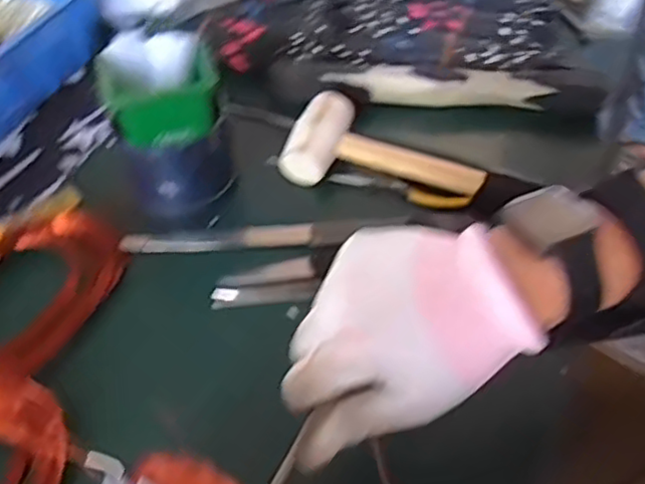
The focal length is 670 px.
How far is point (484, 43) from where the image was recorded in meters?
0.682

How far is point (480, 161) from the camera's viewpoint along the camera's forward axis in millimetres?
668

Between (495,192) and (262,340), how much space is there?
0.275m

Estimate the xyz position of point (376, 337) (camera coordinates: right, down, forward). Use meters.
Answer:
(0.025, 0.044, 0.309)

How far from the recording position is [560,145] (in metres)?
0.653

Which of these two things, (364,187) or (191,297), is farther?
(191,297)

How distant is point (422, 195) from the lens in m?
0.584

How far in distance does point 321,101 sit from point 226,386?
0.298 m

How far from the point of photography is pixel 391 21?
0.717 meters

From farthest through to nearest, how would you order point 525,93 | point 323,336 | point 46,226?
point 525,93
point 46,226
point 323,336

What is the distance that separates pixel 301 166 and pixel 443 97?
0.563ft

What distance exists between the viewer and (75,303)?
20.77 inches

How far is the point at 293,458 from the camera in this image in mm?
309

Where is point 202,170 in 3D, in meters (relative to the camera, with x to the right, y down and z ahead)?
(-0.107, -0.064, 0.597)

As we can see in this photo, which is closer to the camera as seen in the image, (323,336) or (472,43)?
(323,336)

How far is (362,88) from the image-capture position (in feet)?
2.176

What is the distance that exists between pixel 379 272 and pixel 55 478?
251 millimetres

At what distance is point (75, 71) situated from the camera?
738 millimetres

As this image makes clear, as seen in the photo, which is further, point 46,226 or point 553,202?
point 46,226

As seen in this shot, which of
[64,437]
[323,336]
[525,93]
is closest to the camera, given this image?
[323,336]

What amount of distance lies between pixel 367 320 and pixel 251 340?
391 mm

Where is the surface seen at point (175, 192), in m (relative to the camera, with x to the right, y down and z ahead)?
(-0.129, -0.044, 0.587)

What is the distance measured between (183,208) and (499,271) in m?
0.345
